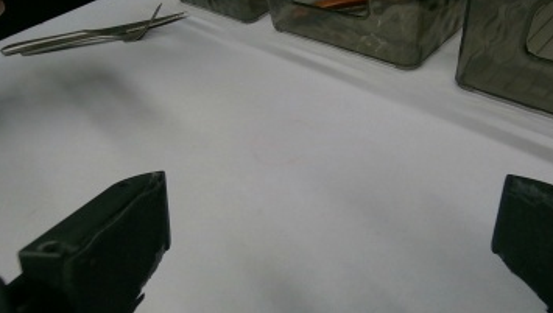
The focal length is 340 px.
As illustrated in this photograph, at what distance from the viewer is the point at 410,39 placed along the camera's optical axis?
0.21 m

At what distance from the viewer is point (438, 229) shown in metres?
0.14

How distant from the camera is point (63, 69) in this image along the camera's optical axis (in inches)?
14.40

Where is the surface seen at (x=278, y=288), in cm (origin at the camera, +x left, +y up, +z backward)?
(-0.1, -5.8, -14.7)

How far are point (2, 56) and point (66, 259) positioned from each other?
1.687 ft

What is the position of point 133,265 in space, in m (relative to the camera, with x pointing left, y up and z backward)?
(0.029, -0.022, -0.070)

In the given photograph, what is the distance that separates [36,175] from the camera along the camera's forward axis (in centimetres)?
25.0

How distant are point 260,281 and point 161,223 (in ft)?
0.28

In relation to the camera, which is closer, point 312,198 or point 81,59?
point 312,198

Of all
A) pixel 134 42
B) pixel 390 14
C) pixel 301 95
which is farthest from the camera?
pixel 134 42

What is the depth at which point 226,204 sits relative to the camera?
0.613 feet

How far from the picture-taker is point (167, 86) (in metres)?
0.29

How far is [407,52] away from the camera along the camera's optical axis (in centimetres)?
21.9

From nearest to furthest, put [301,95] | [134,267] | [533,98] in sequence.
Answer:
[134,267] → [533,98] → [301,95]

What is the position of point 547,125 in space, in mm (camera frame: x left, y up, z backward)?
(-140, 16, -165)

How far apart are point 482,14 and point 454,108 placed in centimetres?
5.1

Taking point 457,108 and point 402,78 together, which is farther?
point 402,78

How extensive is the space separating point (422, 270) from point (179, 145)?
0.545 feet

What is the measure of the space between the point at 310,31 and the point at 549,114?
17.7 centimetres

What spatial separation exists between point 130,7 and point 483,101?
434 millimetres

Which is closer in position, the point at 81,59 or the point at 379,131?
the point at 379,131

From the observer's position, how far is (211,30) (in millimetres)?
342

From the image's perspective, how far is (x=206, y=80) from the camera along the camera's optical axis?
11.00 inches
